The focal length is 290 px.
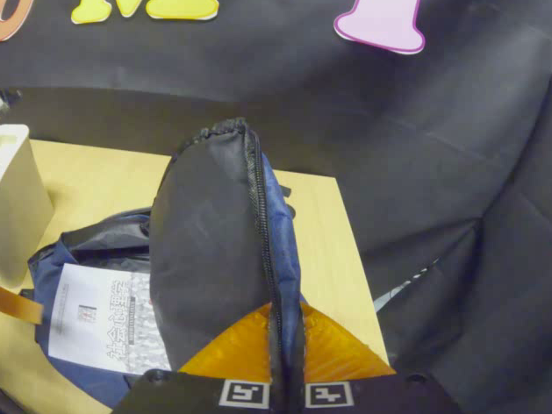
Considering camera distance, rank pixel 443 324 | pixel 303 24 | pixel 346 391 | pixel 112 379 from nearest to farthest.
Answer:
pixel 346 391
pixel 112 379
pixel 303 24
pixel 443 324

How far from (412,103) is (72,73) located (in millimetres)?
763

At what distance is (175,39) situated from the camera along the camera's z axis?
0.444m

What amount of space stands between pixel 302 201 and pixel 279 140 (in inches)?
6.24

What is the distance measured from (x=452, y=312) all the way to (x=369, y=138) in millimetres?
630

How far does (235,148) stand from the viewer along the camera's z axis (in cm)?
15.7

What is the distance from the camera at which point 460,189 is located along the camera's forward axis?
2.059 feet

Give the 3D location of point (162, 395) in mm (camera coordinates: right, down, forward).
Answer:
(-33, 62, 61)

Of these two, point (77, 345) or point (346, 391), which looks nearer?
point (346, 391)

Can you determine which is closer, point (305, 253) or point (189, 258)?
point (189, 258)

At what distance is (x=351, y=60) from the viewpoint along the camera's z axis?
46.0cm

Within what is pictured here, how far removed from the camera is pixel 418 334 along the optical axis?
0.812 metres

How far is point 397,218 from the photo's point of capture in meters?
0.736

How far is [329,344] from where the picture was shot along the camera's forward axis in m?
0.104

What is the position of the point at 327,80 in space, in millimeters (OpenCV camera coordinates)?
(98, -275, 499)

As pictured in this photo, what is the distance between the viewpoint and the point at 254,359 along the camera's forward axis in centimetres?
9.2

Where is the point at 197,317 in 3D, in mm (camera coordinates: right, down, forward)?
(-47, 74, 156)

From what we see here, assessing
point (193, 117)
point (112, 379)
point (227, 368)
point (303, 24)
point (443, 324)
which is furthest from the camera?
point (443, 324)

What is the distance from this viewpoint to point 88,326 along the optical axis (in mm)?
280

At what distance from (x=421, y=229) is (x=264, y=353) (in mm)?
765

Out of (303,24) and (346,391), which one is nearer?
(346,391)

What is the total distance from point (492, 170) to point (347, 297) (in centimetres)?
51.9
